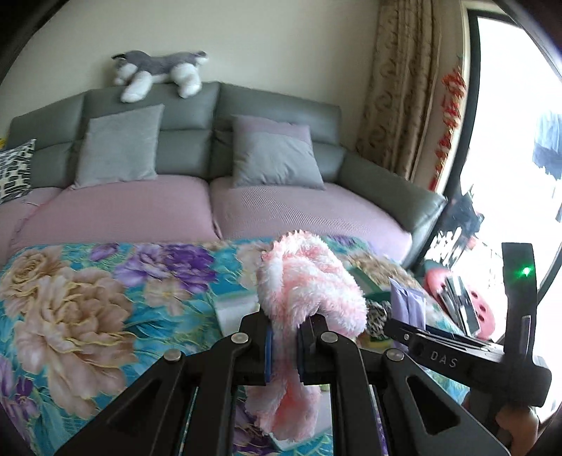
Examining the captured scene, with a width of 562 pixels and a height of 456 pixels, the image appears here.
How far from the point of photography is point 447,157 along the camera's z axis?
2.962 ft

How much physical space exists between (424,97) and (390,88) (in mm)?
396

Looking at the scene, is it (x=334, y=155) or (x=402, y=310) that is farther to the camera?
(x=334, y=155)

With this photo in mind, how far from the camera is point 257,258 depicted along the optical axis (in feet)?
1.46

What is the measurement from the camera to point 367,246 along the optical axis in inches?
22.62

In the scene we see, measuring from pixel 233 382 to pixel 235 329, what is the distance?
0.808 ft

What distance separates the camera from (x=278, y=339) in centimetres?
9.0

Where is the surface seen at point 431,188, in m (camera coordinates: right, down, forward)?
(0.918, -0.323, 1.046)

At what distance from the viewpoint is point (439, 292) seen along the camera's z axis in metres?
0.45

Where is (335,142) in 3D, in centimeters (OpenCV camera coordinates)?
(34.6, -61.8, 121.7)

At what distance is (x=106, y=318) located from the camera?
0.23m

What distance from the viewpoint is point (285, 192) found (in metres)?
0.80

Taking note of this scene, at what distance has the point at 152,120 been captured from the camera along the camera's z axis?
71.8cm

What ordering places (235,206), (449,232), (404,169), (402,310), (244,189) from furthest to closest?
(449,232), (404,169), (244,189), (235,206), (402,310)

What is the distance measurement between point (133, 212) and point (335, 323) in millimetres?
604

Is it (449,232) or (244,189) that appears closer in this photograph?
(244,189)

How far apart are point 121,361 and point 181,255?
246 mm

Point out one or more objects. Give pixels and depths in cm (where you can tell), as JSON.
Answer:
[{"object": "grey sofa", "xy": [273, 105], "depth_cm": 98.9}, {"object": "plush husky", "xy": [158, 72]}, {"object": "floral-covered table", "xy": [87, 302]}, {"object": "fluffy pink-and-white cloth", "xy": [309, 280], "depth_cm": 10.6}]
